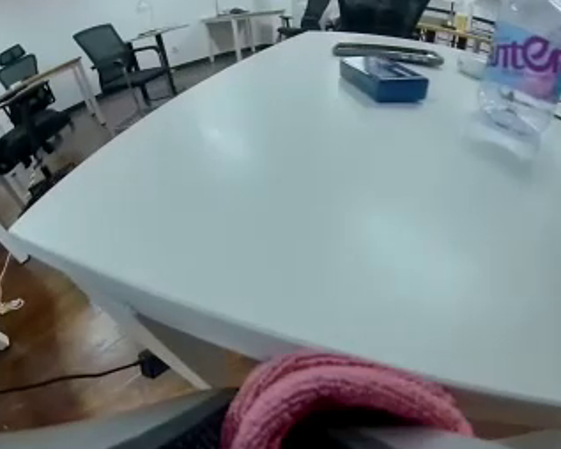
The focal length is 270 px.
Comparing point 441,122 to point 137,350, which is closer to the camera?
point 441,122

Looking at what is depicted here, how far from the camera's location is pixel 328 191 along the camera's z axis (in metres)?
0.136

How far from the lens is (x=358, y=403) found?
7.6cm

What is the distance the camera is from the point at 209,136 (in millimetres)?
188

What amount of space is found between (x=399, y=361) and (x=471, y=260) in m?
0.059

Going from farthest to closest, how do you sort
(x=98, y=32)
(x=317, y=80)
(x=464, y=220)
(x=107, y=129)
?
1. (x=107, y=129)
2. (x=98, y=32)
3. (x=317, y=80)
4. (x=464, y=220)

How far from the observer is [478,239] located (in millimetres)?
111

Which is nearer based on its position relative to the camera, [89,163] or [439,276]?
[439,276]

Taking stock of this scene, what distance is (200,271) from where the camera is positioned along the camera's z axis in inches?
4.08

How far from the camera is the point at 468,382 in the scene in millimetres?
68

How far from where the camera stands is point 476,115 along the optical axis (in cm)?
21.8

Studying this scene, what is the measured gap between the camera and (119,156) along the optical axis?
18.1cm

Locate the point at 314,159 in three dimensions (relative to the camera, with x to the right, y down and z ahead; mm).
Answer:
(20, -38, 158)

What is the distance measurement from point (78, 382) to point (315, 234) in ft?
3.469

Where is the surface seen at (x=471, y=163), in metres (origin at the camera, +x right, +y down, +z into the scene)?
(0.124, -0.042, 0.157)

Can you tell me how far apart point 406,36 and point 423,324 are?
5.737 feet

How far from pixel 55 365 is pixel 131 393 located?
37.2 centimetres

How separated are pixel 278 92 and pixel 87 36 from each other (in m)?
2.655

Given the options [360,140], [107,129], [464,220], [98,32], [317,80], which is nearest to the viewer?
[464,220]

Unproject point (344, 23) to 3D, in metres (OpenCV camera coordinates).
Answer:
(0.365, -1.128, 1.337)

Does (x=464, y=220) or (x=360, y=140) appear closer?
(x=464, y=220)

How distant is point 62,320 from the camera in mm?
855

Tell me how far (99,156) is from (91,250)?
108 millimetres
